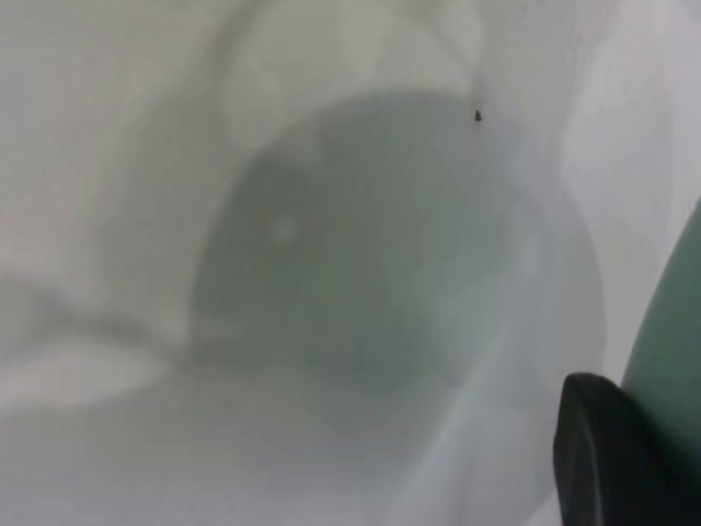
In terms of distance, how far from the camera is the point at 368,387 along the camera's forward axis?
0.246 m

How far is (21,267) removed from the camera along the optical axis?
0.603 feet

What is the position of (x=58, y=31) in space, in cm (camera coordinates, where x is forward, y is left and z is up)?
(19.3, 8.5, 6.8)

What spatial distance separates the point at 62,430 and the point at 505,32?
23.7 centimetres

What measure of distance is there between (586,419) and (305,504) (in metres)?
0.143

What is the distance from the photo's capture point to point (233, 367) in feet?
0.711

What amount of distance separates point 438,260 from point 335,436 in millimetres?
81

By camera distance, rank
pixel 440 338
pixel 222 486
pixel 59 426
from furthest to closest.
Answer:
pixel 440 338, pixel 222 486, pixel 59 426

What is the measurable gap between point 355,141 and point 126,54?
0.276 ft

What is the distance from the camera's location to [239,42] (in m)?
0.225

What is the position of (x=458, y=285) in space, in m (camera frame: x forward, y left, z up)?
(0.274, -0.041, -0.006)

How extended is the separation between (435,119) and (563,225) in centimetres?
8.6

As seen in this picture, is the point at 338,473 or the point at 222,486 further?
the point at 338,473

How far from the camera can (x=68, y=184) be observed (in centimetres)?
19.2

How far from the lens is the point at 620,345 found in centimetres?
33.3

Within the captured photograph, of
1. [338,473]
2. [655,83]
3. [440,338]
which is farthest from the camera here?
[655,83]

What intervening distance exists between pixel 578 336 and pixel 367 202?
0.132m

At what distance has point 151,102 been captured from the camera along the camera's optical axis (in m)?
0.207

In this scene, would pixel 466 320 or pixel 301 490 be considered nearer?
pixel 301 490

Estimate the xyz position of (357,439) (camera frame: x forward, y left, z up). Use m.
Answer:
(0.242, 0.000, -0.061)

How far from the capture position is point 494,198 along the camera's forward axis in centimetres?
28.9

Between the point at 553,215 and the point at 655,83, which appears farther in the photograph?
the point at 655,83

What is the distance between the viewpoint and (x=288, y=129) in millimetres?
233
